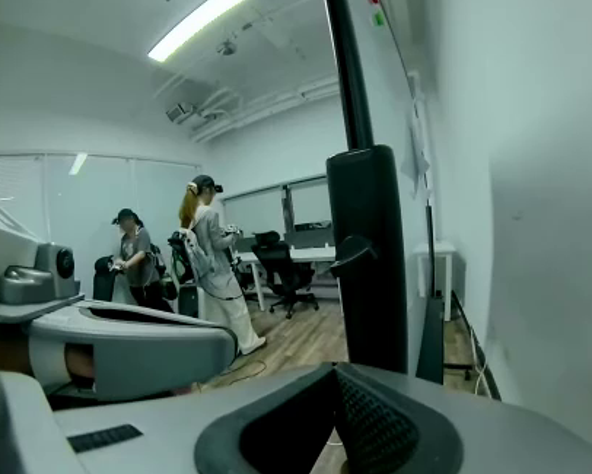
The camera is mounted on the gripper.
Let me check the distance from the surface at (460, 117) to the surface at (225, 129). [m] The straight-line distance between the surface at (460, 117) and the surface at (225, 129) is 3.30 m.
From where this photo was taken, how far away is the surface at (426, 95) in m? The surface at (426, 95) lies at roughly 2.22 m from the camera.
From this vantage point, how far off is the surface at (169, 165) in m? The distance between the lens and the surface at (169, 165) is 3.33 m.
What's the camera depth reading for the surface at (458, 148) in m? The surface at (458, 148) lies at roughly 1.61 m from the camera.
